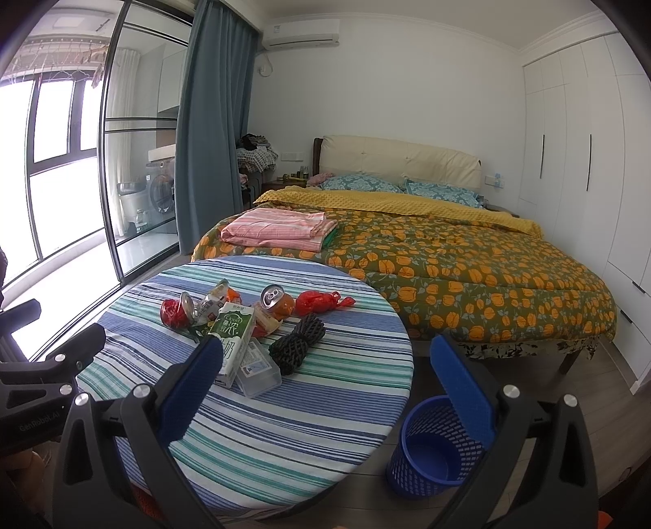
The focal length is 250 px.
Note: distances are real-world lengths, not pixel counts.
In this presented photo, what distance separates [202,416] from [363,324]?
33.2cm

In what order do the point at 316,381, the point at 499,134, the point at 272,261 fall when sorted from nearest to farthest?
the point at 316,381
the point at 272,261
the point at 499,134

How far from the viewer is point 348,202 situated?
4.374ft

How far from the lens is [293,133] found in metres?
2.448

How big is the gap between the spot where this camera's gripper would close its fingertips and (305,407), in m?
0.225

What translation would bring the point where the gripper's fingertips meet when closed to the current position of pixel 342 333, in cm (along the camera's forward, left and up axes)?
(31.9, -3.1, -8.2)

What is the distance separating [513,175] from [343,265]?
266.4cm

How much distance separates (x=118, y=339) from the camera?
0.352 meters

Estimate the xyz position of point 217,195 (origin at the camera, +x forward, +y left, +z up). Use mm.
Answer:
(1933, 916, 627)

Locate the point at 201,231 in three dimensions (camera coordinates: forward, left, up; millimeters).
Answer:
(1858, 1012, 309)

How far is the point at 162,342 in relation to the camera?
0.376 meters

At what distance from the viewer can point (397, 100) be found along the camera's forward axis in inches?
81.27

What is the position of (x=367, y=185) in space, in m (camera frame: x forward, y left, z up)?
(2.047, -0.360, 0.718)

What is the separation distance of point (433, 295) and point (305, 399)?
1.602 ft

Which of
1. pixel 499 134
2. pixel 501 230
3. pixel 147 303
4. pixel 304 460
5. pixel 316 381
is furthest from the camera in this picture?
pixel 499 134

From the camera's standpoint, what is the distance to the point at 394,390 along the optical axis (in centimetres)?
32.8

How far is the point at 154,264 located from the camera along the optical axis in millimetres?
1718

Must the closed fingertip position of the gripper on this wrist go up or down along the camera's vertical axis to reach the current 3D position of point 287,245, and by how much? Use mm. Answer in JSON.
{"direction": "up", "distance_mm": 111}

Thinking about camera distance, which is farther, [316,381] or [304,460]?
[316,381]

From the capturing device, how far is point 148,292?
0.517 meters

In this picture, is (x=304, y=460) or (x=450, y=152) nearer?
(x=304, y=460)

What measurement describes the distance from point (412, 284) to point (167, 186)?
2611mm

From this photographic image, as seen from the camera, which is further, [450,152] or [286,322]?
[450,152]

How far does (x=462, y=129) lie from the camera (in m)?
2.019

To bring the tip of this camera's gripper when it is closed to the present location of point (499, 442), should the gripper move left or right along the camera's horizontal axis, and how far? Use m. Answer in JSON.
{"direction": "right", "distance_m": 0.048}

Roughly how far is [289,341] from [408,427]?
1.281ft

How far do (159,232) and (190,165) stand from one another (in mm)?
831
